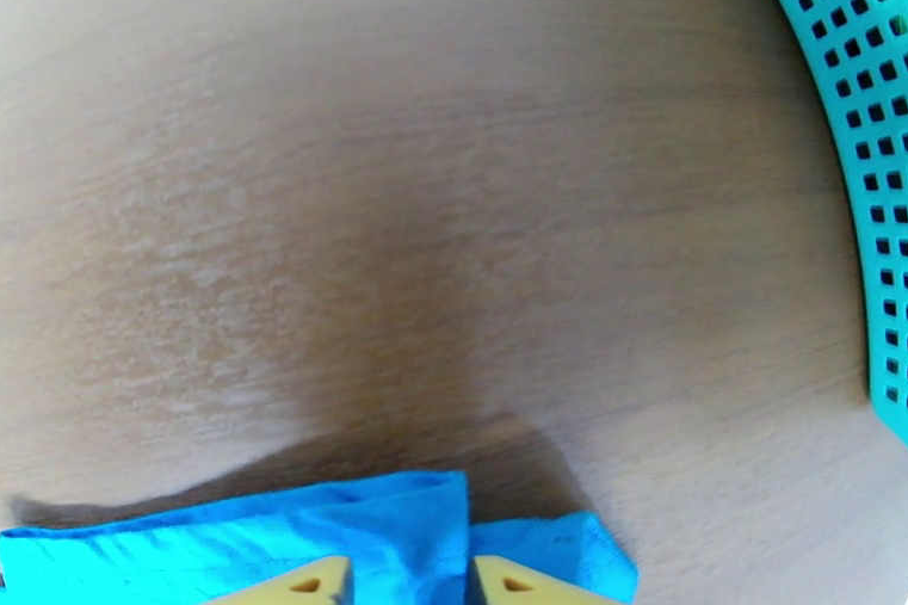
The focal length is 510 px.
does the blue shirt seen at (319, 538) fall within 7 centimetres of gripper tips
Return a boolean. true
